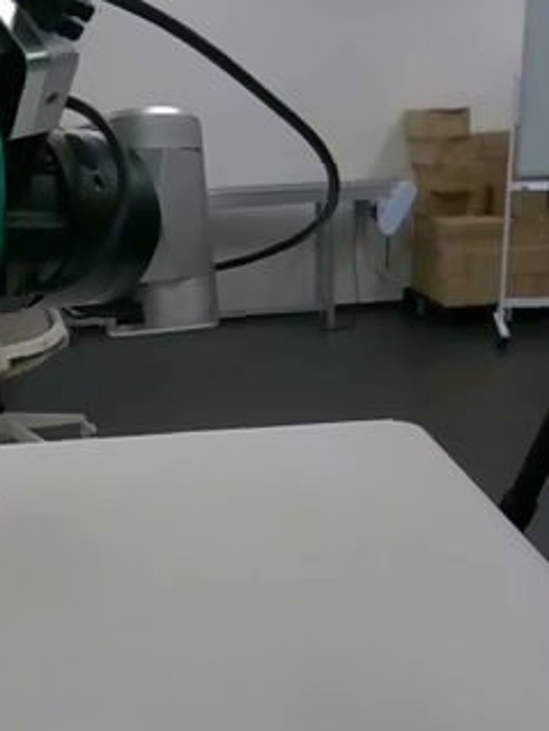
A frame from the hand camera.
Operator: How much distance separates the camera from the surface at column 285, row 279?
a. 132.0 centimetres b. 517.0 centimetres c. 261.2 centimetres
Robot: b
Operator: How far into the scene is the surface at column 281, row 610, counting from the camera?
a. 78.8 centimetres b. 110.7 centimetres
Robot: a
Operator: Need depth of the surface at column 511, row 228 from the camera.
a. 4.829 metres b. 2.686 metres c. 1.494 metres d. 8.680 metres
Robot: a
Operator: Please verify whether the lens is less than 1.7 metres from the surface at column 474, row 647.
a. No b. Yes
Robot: b
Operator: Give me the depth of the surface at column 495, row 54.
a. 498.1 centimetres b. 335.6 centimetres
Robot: a
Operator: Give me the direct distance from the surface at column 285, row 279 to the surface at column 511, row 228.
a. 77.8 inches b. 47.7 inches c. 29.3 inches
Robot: b
